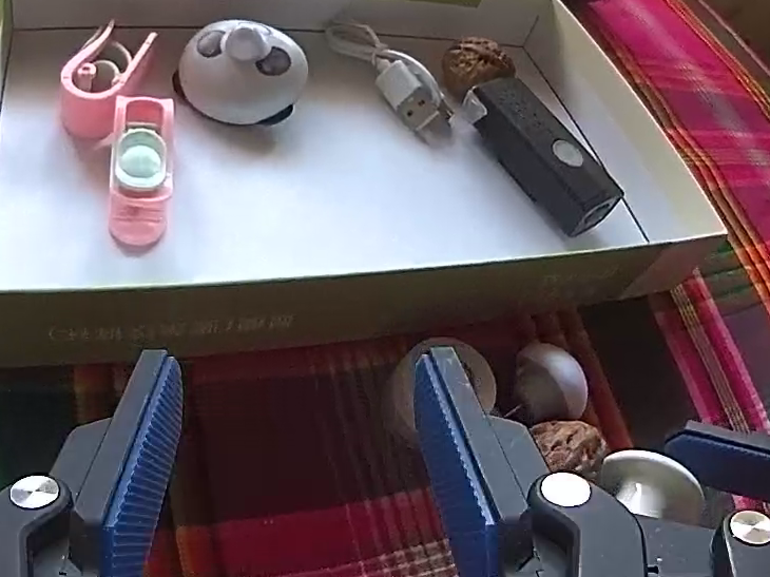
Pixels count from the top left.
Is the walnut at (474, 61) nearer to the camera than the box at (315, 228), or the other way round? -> box
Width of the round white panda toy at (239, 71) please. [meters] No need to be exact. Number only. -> 0.04
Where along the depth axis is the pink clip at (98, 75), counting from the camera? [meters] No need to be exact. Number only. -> 0.21
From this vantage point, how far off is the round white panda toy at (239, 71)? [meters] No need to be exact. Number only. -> 0.22
